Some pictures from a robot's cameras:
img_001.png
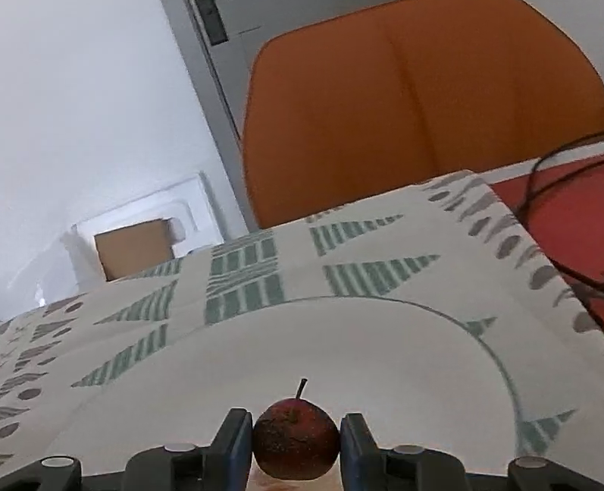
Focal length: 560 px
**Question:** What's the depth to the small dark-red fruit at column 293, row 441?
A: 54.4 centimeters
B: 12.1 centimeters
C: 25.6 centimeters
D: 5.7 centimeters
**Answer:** B

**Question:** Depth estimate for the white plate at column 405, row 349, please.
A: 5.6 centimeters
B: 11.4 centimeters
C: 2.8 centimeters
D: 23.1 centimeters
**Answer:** D

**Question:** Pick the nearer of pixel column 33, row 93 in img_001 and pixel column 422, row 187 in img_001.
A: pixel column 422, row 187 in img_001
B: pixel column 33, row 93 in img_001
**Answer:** A

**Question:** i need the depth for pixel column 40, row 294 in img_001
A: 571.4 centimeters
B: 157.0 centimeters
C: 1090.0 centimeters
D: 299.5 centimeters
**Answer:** B

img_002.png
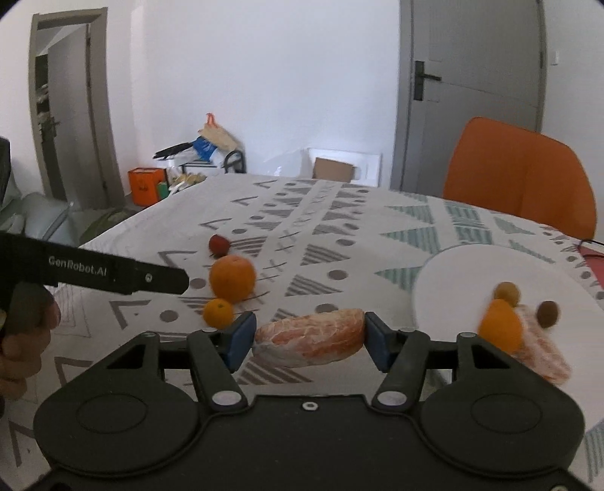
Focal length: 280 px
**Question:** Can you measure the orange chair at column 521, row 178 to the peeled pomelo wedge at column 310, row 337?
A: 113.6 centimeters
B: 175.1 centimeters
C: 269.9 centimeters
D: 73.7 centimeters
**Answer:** D

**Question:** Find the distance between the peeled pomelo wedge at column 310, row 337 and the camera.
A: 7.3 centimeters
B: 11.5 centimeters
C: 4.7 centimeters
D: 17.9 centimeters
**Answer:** B

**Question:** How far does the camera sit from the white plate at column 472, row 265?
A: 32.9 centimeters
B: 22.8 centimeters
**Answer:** B

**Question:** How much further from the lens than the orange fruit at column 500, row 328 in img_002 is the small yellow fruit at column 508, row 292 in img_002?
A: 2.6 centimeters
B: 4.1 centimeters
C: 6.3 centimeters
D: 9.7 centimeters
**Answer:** B

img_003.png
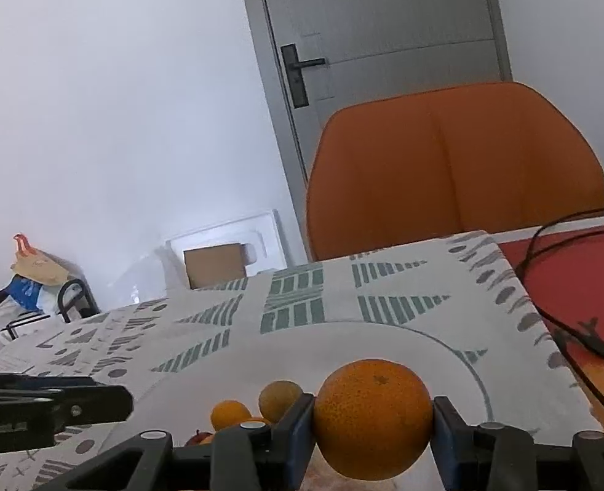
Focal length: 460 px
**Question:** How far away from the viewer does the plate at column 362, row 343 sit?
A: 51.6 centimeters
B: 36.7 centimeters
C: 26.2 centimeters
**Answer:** C

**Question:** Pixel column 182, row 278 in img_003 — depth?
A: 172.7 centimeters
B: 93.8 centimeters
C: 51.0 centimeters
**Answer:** A

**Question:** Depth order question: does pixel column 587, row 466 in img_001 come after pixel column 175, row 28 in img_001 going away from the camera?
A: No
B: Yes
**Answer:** A

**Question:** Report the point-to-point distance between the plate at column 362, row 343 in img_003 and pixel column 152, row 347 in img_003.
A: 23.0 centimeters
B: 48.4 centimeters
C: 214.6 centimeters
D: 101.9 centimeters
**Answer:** A

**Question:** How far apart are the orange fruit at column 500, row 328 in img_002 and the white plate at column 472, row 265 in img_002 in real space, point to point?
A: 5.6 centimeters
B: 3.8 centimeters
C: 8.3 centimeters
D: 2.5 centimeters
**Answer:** C

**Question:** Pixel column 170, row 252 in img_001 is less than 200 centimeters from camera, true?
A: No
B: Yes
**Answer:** B

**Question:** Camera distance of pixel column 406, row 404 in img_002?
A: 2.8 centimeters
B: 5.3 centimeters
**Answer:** B

